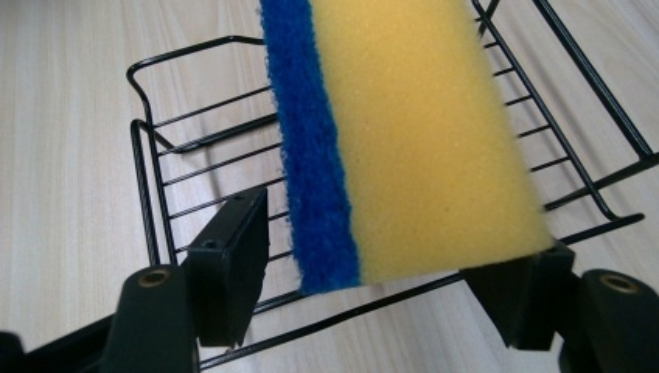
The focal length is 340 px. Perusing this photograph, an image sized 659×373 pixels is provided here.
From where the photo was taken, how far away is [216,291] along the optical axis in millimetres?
68

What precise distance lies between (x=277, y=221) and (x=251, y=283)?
0.115m

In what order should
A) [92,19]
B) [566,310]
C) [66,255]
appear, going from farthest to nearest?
[92,19]
[66,255]
[566,310]

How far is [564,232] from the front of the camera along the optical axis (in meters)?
0.179

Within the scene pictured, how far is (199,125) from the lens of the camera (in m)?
0.220

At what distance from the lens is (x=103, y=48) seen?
0.249 metres

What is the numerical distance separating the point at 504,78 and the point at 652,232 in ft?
0.375

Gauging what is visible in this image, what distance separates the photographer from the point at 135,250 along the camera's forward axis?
0.197 m

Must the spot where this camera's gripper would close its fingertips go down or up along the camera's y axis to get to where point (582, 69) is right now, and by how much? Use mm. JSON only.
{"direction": "up", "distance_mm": 56}

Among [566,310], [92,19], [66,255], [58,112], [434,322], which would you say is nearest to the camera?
[566,310]

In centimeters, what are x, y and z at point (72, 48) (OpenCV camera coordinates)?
(-19.3, -10.3, 25.2)

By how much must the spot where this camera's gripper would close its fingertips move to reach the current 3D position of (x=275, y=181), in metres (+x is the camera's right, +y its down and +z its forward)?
(-0.040, -0.010, 0.089)

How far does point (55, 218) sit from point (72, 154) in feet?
0.141

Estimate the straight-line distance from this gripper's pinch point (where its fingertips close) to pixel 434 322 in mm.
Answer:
97

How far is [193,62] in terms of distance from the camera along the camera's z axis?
236 mm

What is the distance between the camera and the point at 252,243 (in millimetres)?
83

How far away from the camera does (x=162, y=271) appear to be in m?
0.067

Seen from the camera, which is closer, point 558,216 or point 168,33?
point 558,216

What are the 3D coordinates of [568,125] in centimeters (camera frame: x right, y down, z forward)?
(14.1, -3.6, 19.8)

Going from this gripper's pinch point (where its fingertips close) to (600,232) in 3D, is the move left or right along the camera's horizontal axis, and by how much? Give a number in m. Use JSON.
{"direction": "right", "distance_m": 0.093}

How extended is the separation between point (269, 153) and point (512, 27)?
179 millimetres

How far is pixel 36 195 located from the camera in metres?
0.215

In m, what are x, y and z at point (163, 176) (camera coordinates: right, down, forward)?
(-0.103, -0.006, 0.211)

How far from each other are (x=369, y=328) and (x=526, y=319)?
11.6 cm

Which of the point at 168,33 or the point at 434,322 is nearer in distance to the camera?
the point at 434,322

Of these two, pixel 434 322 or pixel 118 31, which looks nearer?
pixel 434 322

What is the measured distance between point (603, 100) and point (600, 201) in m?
0.045
